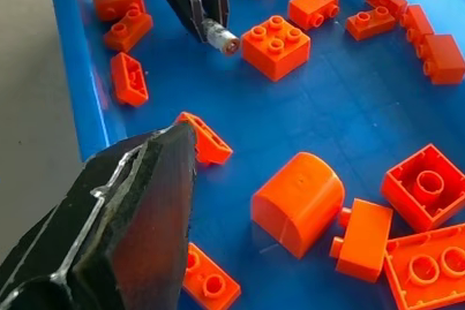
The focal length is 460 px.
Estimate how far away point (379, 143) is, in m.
0.249
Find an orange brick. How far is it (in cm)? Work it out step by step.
Pixel: (277, 47)
Opposite edges: (255, 26), (296, 67)
Size in the image = √((296 − 255)² + (67 − 26)²) = 58 px
Real size ≈ 3.5 cm
Depth = focal length × real size ÷ size in the image = 460 × 3.5 ÷ 58 = 27.8 cm
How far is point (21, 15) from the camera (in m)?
0.309
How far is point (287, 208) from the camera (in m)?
0.190
